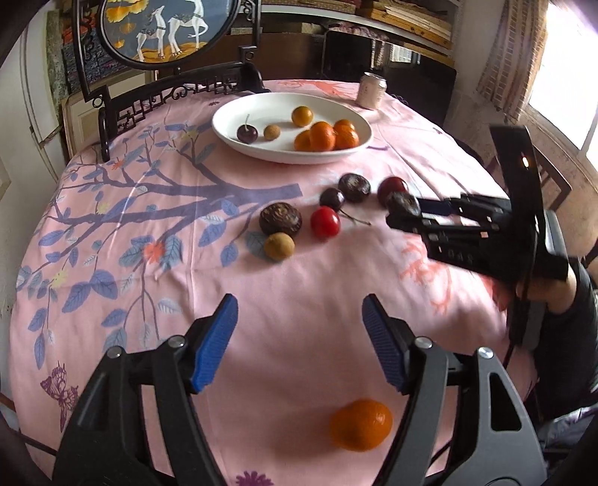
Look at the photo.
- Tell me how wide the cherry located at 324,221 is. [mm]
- Around 27 millimeters across.
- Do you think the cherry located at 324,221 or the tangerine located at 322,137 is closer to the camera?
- The cherry is closer to the camera.
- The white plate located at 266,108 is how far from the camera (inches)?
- It's 15.1 inches away.
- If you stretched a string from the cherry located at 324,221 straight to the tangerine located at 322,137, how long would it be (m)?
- Estimated: 0.105 meters.
